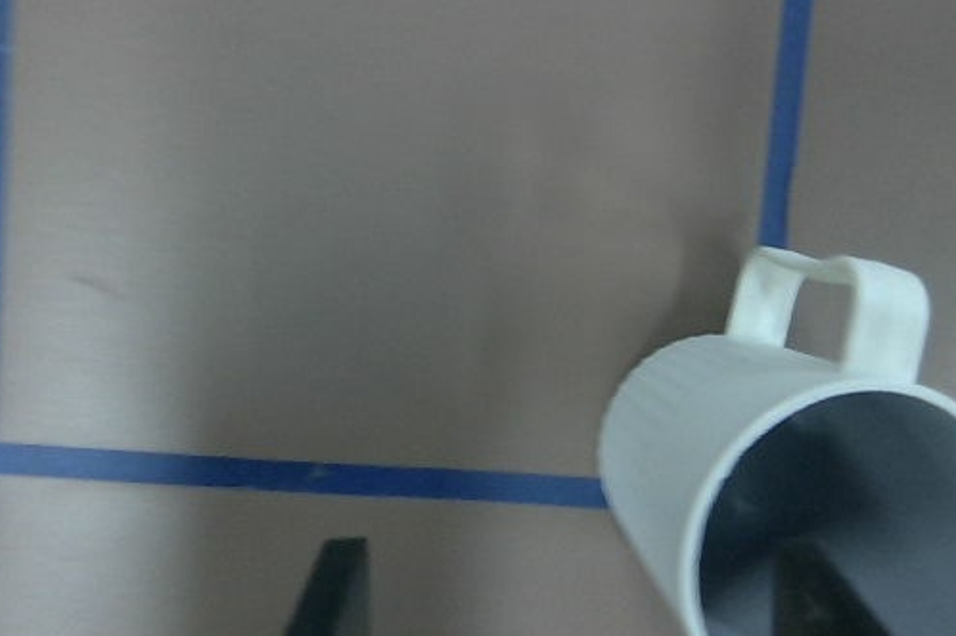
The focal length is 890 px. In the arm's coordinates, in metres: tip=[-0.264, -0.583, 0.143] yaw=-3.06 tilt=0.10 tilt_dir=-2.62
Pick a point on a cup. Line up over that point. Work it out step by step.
Cup: pixel (742, 441)
Spot straight below the gripper: (496, 404)
Offset right in the image ~ 0.052 m
Offset up in the image ~ 0.010 m (measured in the arm's xy plane; from this camera angle, the point appears below the landing spot)
Image right, in the arm's axes = (cos(yaw), sin(yaw)) = (cos(-3.06), sin(-3.06)) = (-0.997, -0.082)
Image up, in the arm's axes = (-sin(yaw), cos(yaw)) = (0.082, -0.997)
Move = offset right * image right + offset up * image up = 0.052 * (-0.997, -0.082) + 0.010 * (0.082, -0.997) = (-0.051, -0.014) m
Goal = tip + move = (-0.264, -0.583) + (-0.051, -0.014) = (-0.315, -0.597) m
Length of the move = sqrt((-0.051)**2 + (-0.014)**2) = 0.053 m
Lined up to begin with (within 0.02 m)? 0.053 >= 0.02, so no
